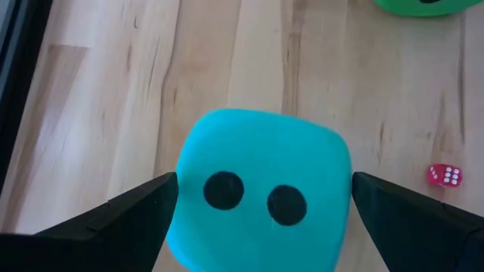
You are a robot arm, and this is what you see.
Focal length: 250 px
### How much space is there between your fingertips and the teal die in m? Tell me briefly.
Distance from the fingertips to the teal die: 0.007 m.

